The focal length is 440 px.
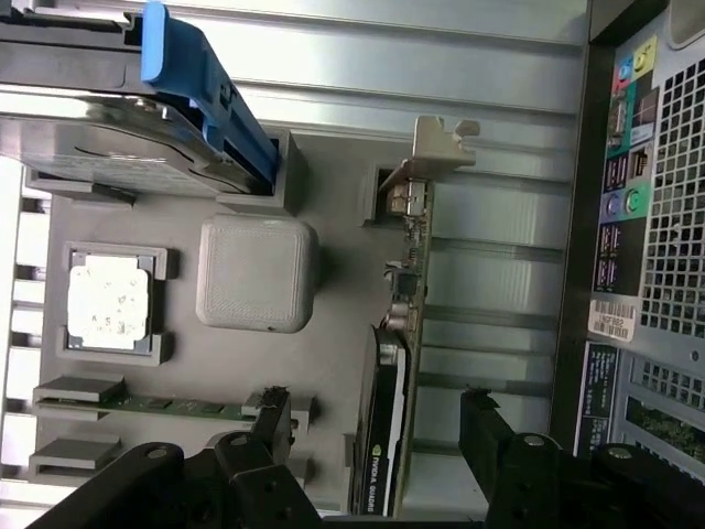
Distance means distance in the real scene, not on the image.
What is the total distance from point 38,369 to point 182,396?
0.092 metres

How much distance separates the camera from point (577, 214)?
23.4 centimetres

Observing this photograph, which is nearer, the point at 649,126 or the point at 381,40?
the point at 649,126

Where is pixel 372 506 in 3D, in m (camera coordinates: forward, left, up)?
(0.176, -0.009, -0.097)

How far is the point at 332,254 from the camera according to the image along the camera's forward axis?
249 mm

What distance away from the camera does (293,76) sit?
0.253 meters

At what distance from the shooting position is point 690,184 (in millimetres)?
175

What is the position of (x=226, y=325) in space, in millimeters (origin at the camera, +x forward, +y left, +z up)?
(108, 31, -14)

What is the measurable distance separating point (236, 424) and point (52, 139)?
15.9 cm

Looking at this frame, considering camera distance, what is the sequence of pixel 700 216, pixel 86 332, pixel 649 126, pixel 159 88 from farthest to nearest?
pixel 86 332 → pixel 649 126 → pixel 700 216 → pixel 159 88

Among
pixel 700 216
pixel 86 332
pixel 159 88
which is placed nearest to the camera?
pixel 159 88

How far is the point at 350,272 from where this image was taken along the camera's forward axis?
0.818ft

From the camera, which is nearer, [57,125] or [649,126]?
[57,125]

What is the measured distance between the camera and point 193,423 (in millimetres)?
247

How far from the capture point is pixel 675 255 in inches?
6.97

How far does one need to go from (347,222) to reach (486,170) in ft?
0.283

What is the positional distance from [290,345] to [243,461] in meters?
0.158

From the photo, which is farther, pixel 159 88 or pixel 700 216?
pixel 700 216

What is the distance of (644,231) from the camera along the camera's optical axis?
7.82 inches

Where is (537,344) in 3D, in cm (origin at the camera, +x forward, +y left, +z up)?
(25.3, -10.9, -4.4)

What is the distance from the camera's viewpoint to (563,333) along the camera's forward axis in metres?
0.237

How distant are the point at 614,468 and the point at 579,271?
0.166 metres

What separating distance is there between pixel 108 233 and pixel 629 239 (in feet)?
0.908
